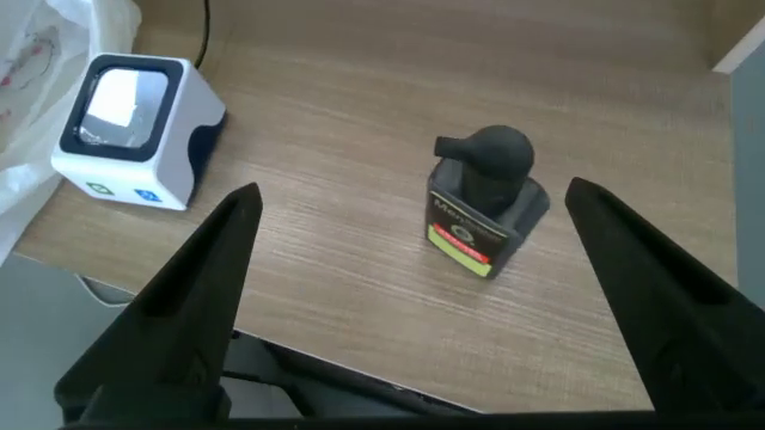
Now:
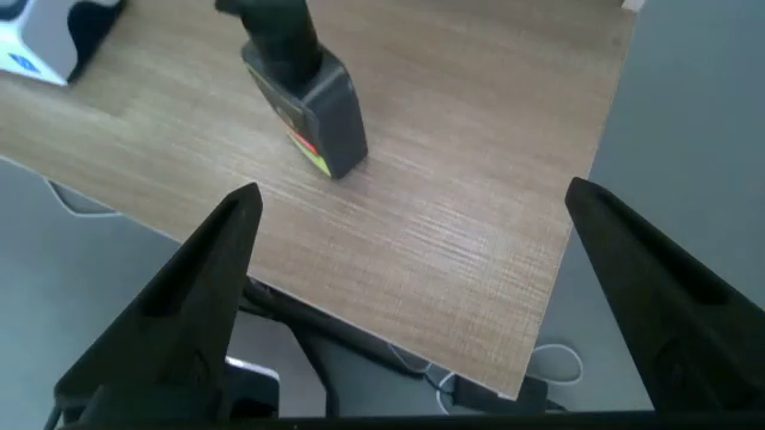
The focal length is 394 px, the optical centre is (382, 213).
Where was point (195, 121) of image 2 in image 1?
[323, 232]
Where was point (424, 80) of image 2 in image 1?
[544, 165]
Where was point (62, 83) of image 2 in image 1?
[182, 208]
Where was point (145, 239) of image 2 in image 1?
hidden
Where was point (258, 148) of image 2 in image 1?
[395, 254]
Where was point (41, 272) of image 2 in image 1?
hidden
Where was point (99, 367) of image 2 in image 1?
on the gripper
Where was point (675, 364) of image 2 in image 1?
on the gripper
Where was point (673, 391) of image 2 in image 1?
on the gripper
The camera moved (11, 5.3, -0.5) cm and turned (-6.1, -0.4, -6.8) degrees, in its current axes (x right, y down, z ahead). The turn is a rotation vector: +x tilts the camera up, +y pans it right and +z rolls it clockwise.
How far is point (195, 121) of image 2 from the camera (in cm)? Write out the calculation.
Same point in image 1: (323, 232)
Lens distortion: small
With the camera's turn undone = (323, 232) rotated by (6.1, 0.4, 6.8) degrees = (326, 183)
Parallax in x = 326 - 195 = 131 px
Pixels from centre = 326 - 382 = -56 px
Depth = (focal length * move right - pixels from centre * move ahead) / parallax = (394 * 11 - (-56) * (-0.5)) / 131 = (4334 - 28) / 131 = 4306 / 131 = 32.9 cm
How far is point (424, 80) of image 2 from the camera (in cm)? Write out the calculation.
Same point in image 1: (544, 165)
Lens distortion: small
With the camera's turn undone = (544, 165) rotated by (6.1, 0.4, 6.8) degrees = (557, 142)
Parallax in x = 557 - 424 = 133 px
Pixels from centre = 557 - 382 = 175 px
Depth = (focal length * move right - pixels from centre * move ahead) / parallax = (394 * 11 - 175 * (-0.5)) / 133 = (4334 - (-87.5)) / 133 = 4421.5 / 133 = 33.2 cm
